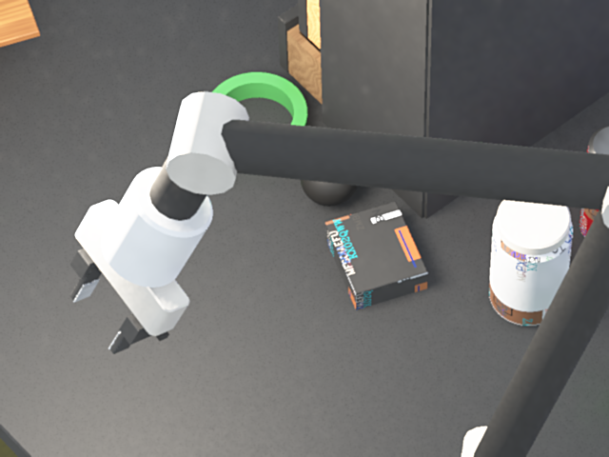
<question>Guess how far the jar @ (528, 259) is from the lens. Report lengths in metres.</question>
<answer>2.36</answer>
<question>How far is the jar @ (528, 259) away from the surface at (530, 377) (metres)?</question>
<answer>0.33</answer>
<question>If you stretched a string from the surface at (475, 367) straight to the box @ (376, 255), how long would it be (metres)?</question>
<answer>0.14</answer>
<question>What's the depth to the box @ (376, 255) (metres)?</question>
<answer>2.47</answer>
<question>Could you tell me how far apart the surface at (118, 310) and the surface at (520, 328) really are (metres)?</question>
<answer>0.38</answer>
